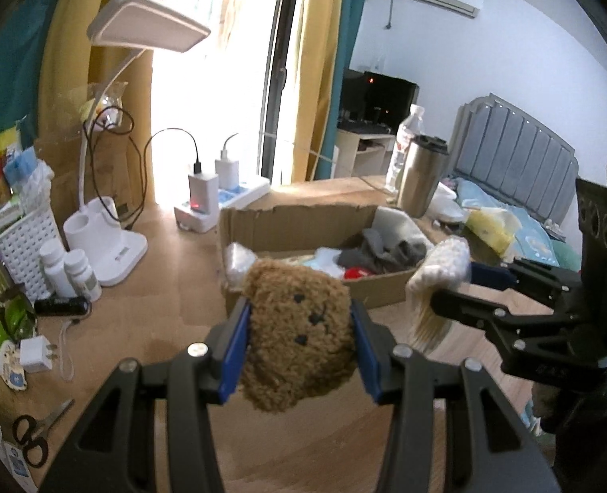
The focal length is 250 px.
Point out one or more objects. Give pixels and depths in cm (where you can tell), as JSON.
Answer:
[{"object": "cardboard box", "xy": [380, 287], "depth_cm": 23.8}, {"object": "white basket", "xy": [24, 245]}]

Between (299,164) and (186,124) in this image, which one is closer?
(299,164)

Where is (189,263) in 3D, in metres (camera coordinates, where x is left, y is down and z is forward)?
(0.149, 0.022, 0.295)

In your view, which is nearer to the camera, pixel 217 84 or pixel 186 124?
pixel 217 84

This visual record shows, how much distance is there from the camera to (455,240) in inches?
6.63

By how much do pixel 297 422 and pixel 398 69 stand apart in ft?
7.640

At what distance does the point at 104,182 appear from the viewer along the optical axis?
10.98 inches

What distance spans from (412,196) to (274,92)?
987 millimetres

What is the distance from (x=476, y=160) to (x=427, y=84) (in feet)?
2.554

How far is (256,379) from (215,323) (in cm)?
16.4

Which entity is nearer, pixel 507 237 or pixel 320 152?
pixel 507 237

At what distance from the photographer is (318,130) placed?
3.437 ft

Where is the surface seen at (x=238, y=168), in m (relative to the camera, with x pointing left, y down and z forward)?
(0.115, -0.138, 0.409)

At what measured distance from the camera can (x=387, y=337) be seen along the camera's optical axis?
8.7 centimetres

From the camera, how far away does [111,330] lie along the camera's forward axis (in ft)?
0.621

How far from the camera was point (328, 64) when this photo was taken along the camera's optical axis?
859 mm

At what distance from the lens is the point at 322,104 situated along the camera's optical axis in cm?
97.4

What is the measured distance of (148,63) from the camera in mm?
291
